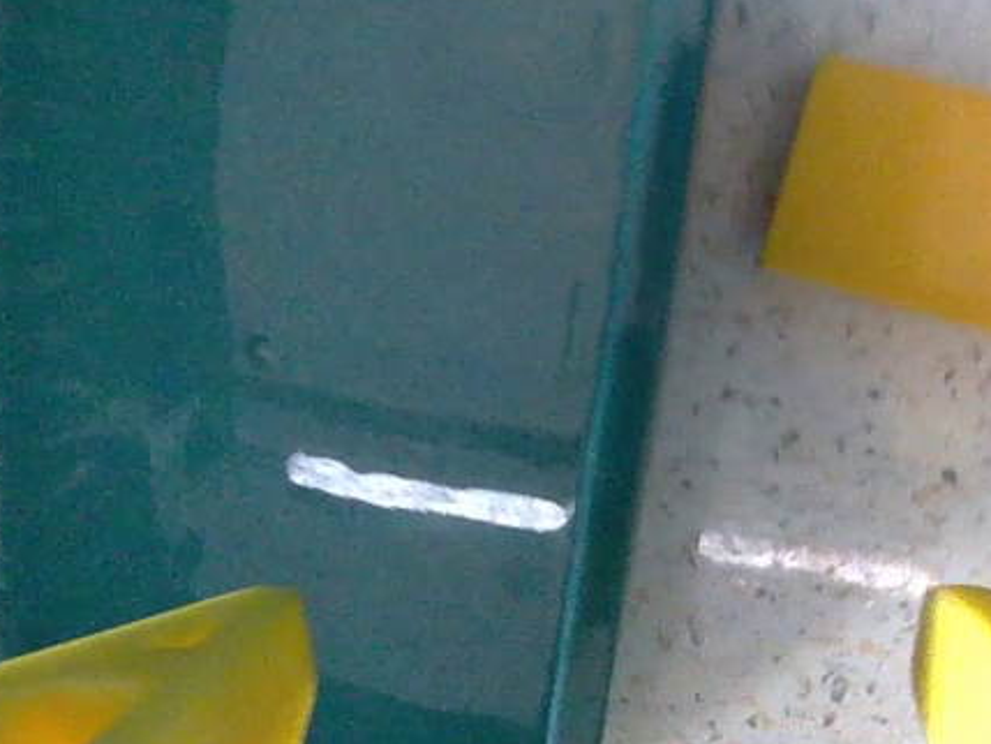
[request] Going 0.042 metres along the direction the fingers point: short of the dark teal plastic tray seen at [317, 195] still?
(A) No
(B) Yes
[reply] B
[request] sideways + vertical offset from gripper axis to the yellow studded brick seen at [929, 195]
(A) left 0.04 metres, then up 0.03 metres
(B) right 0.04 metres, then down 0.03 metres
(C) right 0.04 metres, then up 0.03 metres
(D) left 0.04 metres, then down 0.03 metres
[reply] C
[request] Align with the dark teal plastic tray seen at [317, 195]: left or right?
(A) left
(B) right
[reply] A
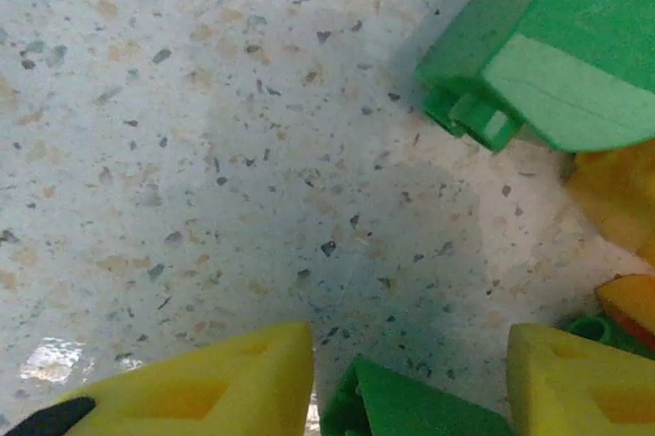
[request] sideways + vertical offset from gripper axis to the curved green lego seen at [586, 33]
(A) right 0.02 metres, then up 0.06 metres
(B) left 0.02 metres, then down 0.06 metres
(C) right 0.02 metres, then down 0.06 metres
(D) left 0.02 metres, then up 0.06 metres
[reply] A
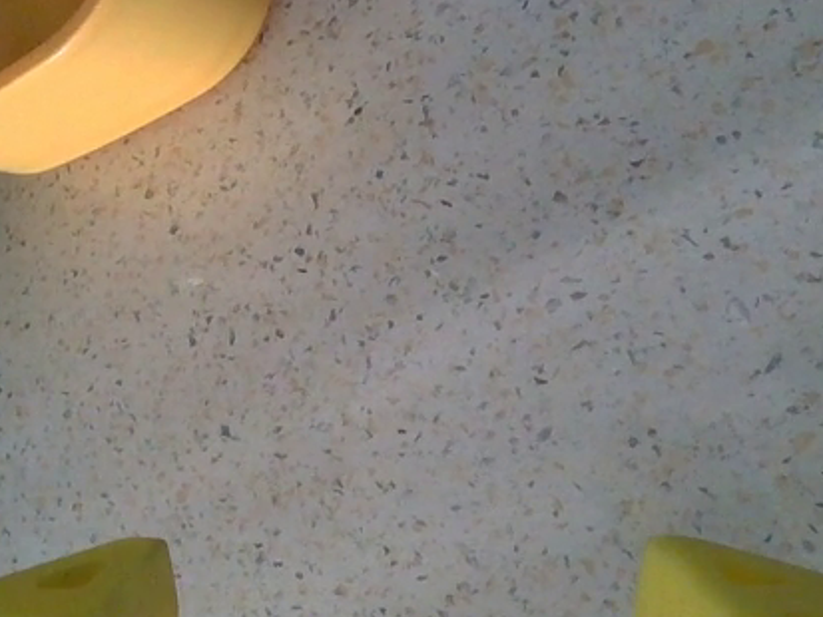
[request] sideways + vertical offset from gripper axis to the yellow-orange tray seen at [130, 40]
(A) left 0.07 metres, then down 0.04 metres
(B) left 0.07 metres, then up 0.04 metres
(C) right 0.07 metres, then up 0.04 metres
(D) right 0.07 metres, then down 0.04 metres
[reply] B
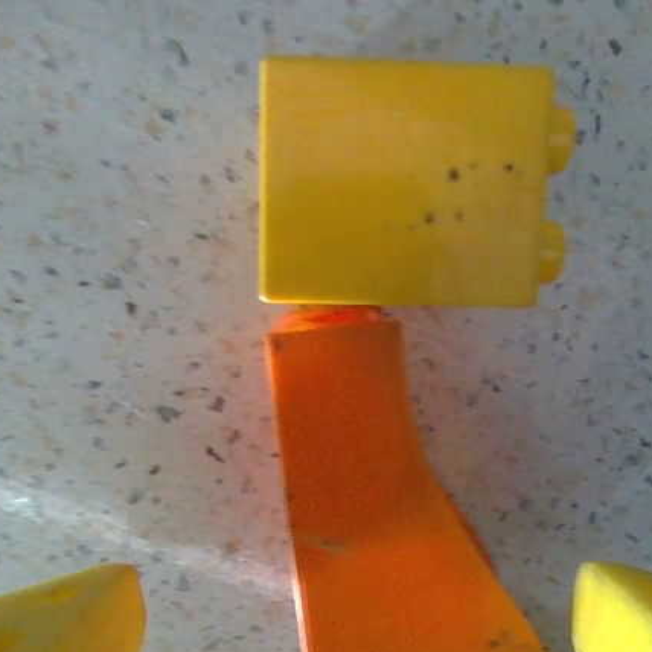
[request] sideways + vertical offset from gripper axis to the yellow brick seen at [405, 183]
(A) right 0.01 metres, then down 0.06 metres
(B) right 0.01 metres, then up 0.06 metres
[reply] B
